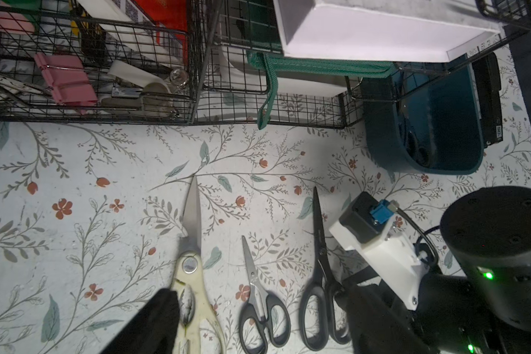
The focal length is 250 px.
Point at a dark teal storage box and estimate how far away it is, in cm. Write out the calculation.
Location: (441, 113)
Edges: (367, 141), (479, 118)
Apparent span = sqrt((479 - 367)^2 + (141 - 118)^2) = 114 px
Real span ≈ 17.2 cm
Depth = focal length * real span / apparent span = 250 * 17.2 / 114 = 37.7 cm
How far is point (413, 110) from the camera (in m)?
0.414
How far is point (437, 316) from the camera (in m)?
0.204
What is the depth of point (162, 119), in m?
0.271
